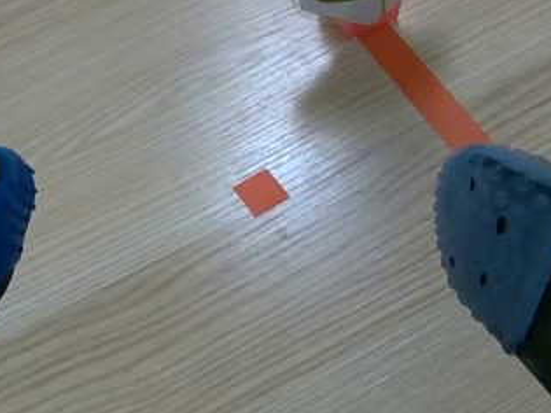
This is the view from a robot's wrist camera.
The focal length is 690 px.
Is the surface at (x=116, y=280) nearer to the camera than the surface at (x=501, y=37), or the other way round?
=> The surface at (x=116, y=280).
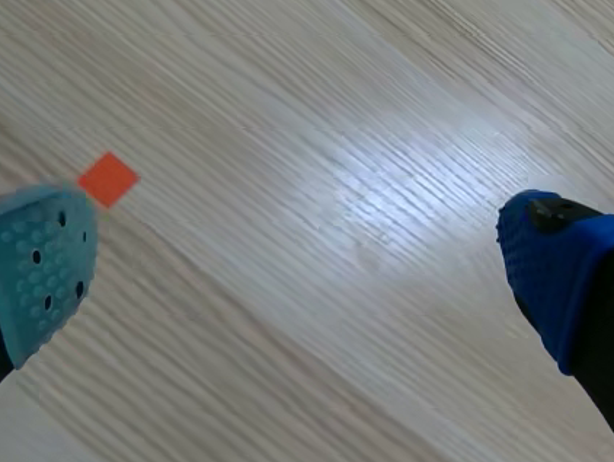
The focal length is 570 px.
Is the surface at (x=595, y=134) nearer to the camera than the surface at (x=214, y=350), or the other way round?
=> The surface at (x=214, y=350).
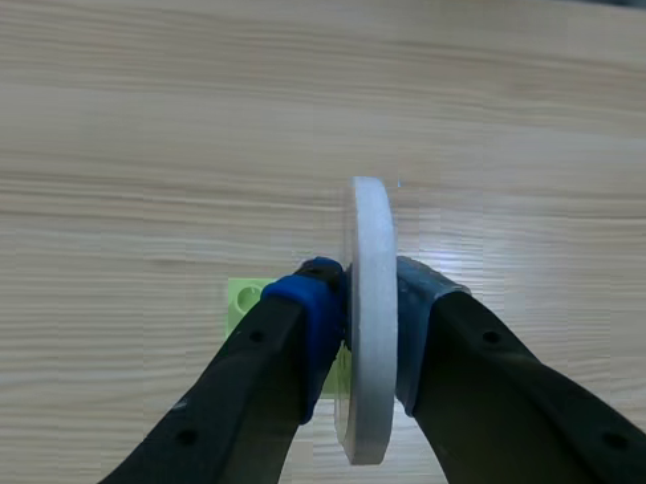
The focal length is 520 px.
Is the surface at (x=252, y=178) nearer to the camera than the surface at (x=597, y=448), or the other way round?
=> The surface at (x=597, y=448).
